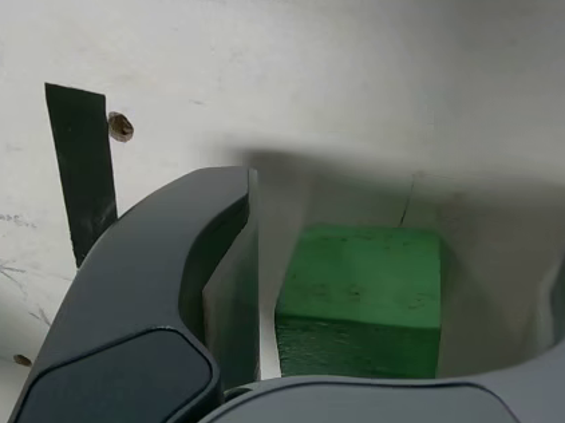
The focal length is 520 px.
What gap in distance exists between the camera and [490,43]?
0.402 feet

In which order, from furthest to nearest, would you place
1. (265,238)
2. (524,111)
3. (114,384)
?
(265,238) > (524,111) > (114,384)

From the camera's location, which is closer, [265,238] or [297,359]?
[297,359]

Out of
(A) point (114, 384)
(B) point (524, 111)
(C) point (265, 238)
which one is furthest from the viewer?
(C) point (265, 238)

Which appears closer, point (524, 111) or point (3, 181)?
point (524, 111)

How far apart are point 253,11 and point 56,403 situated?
0.326 feet

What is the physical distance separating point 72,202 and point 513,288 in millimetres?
143

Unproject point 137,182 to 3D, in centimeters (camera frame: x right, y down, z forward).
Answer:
(-4.6, -0.9, 16.4)

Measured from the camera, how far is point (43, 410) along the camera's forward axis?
63 millimetres

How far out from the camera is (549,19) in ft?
0.387

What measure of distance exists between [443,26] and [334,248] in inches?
2.39

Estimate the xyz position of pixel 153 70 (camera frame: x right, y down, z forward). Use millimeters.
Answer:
(-35, -38, 141)

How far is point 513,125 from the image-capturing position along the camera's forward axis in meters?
0.132

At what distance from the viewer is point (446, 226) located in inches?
5.95

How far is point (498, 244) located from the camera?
0.151 metres

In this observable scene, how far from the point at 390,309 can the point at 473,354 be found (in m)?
0.069

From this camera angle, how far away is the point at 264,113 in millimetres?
142

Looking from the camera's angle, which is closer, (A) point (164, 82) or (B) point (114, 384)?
(B) point (114, 384)

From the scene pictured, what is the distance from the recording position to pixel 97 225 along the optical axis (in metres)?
0.177

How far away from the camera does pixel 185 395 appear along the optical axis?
0.210 feet

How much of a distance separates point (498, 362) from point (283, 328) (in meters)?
0.090

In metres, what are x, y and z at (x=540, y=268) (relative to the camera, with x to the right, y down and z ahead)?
(0.073, 0.016, 0.153)
